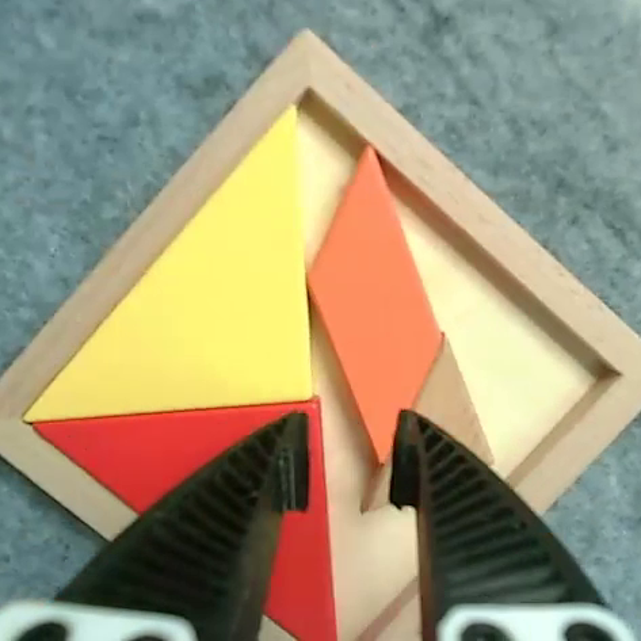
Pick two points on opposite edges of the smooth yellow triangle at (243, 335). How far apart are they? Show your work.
Real size ~ 4.8 cm
Edges: (156, 260), (311, 394)
Apparent size = sqrt((311 - 156)**2 + (394 - 260)**2) = 205 px
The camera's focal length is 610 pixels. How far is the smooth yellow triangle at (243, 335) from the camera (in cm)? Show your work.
Depth = focal length * real size / apparent size = 610 * 4.8 / 205 = 14.3 cm
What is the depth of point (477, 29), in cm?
14.8
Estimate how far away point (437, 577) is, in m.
0.08
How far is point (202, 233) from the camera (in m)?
0.14
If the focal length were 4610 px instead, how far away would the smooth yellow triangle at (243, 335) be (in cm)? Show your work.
Depth = focal length * real size / apparent size = 4610 * 4.8 / 205 = 107.9 cm
